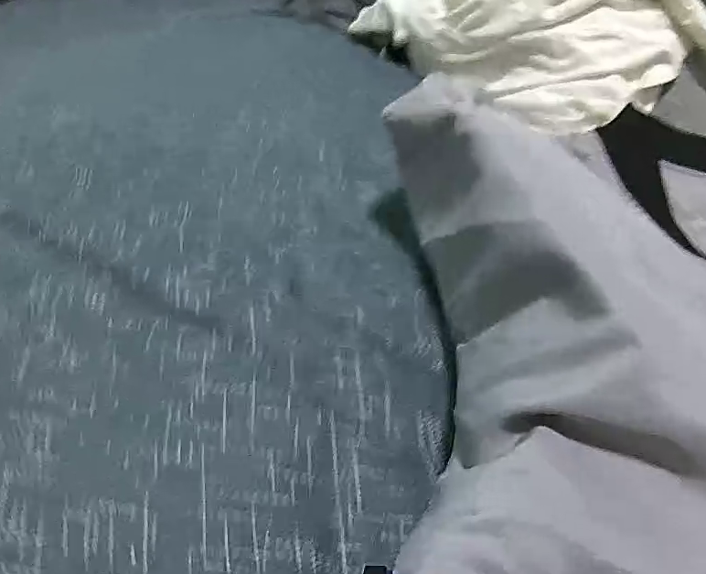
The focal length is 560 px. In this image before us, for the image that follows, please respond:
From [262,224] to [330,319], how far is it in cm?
6.1

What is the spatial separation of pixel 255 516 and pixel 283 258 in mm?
107

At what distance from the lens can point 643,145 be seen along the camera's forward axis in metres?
0.338

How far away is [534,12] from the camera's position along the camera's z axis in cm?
38.0

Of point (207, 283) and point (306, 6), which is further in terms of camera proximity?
point (306, 6)

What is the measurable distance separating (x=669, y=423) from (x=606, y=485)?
25 mm

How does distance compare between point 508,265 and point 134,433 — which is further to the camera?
point 508,265

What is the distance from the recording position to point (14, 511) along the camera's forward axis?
0.113m

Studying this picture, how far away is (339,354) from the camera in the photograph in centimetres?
17.8

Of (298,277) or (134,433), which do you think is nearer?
(134,433)

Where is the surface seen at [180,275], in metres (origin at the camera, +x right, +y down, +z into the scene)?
(-0.061, -0.006, 0.194)

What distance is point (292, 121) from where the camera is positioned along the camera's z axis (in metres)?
0.326

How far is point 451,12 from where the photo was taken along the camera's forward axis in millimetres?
411

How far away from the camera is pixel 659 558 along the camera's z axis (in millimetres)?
103

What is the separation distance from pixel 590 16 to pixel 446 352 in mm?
339

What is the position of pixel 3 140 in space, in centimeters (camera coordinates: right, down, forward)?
(-20.1, -9.7, 27.3)

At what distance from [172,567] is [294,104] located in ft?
0.971

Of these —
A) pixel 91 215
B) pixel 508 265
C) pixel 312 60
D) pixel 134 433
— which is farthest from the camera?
pixel 312 60

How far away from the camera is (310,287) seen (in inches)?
7.88

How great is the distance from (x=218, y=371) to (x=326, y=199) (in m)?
0.116

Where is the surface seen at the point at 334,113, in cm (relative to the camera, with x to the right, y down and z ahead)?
(-1.3, -11.1, 34.5)

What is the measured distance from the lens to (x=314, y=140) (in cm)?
30.7

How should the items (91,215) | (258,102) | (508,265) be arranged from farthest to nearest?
(258,102) → (91,215) → (508,265)
